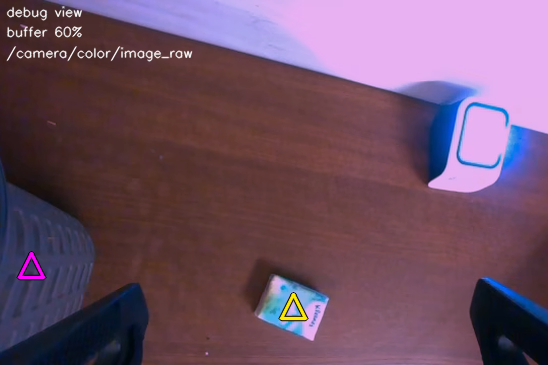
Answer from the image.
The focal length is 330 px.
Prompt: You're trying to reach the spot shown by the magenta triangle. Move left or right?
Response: left

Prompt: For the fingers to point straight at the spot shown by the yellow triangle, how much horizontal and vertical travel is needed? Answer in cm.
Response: left 2.1, then down 23.0

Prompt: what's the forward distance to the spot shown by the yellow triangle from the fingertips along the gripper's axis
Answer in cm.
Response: 21.4

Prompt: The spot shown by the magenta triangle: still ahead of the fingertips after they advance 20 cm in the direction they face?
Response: No

